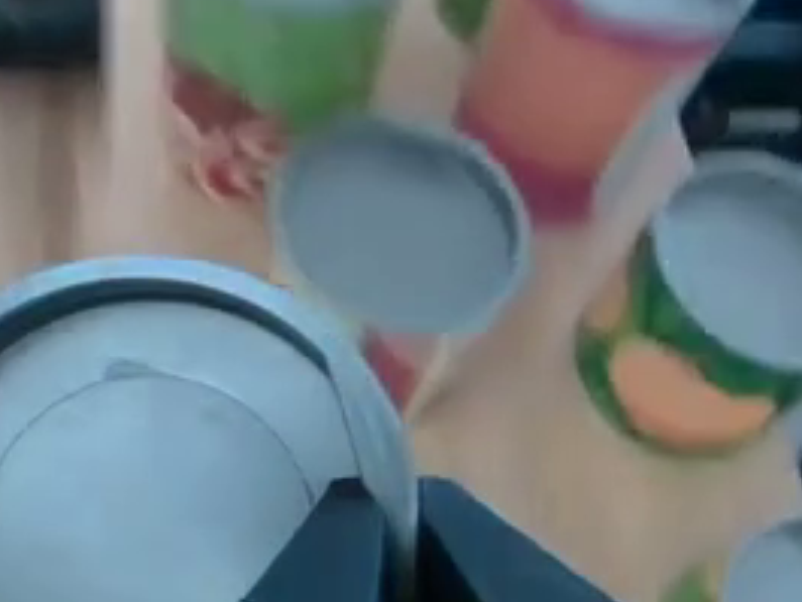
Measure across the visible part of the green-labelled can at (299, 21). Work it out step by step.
Real size ≈ 5.5 cm
Endpoints: (168, 16), (389, 26)
Size in the image = sqrt((389 - 168)^2 + (26 - 16)^2) = 221 px
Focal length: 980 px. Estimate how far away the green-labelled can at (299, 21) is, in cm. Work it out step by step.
Depth = focal length * real size / size in the image = 980 * 5.5 / 221 = 24.4 cm
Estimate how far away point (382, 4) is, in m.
0.240
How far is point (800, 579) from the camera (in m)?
0.237
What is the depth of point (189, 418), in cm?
12.3
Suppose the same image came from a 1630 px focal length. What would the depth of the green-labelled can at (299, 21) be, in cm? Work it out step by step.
Depth = focal length * real size / size in the image = 1630 * 5.5 / 221 = 40.6 cm
